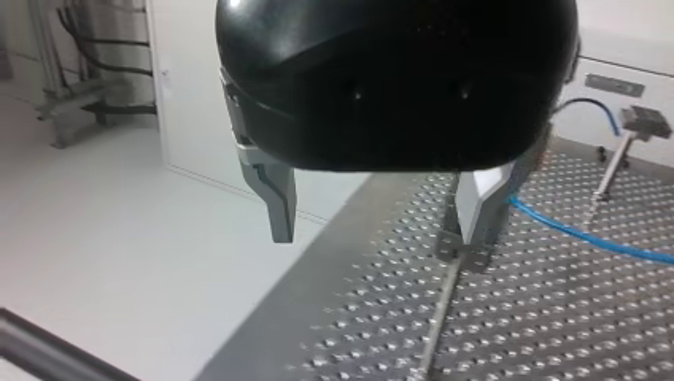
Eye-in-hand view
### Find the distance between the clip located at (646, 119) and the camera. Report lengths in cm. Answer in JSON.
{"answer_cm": 49.8}

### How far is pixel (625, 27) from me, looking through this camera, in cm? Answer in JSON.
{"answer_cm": 102.9}

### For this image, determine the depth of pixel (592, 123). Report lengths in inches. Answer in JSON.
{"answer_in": 44.0}

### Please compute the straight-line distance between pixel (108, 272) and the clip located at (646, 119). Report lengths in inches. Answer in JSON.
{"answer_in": 52.4}

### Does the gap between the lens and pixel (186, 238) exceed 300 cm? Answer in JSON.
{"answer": false}

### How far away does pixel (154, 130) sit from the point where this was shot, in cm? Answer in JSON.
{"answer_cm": 208.7}

